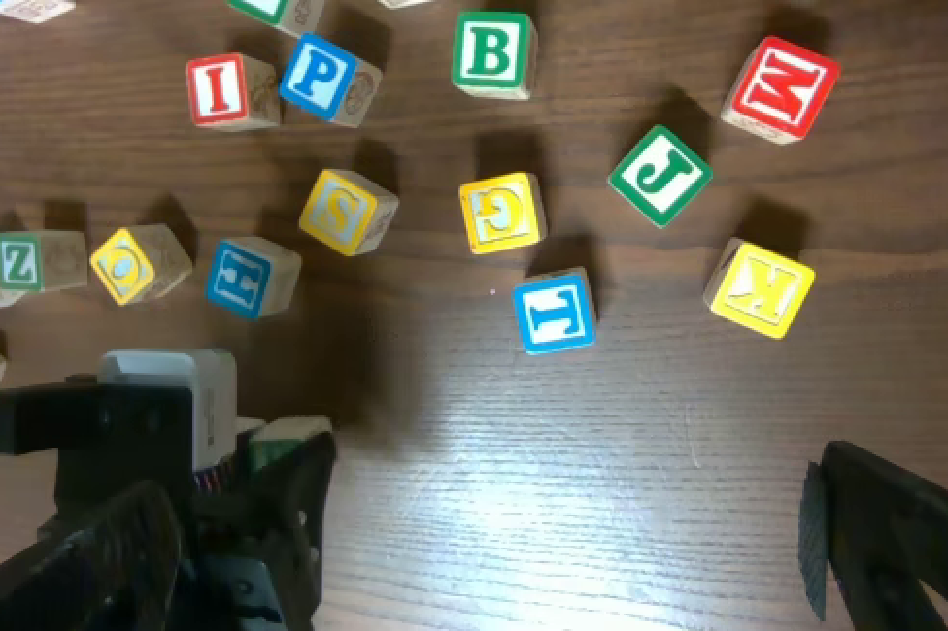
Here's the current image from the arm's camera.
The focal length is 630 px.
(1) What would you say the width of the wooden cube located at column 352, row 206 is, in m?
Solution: About 0.037 m
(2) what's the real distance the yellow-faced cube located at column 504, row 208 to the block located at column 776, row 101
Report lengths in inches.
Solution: About 4.4 in
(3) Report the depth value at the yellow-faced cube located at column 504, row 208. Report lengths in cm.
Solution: About 26.5 cm
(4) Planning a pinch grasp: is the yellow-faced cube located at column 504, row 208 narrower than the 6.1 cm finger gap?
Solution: Yes
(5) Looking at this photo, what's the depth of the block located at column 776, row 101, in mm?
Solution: About 235 mm
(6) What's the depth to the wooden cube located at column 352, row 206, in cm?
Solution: About 28.1 cm
